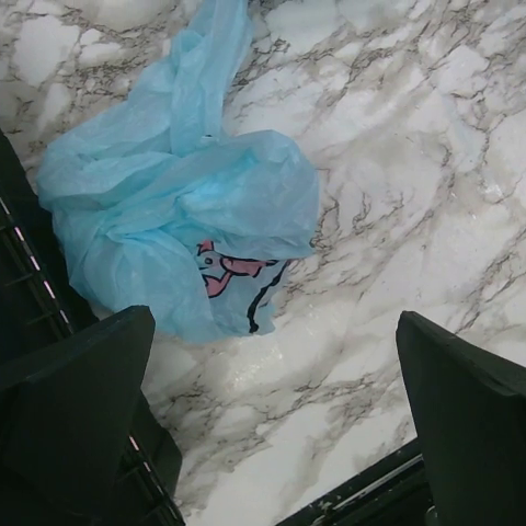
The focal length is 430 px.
Locate the bag and estimate the distance from the camera (inches).
column 191, row 236, 11.5 inches
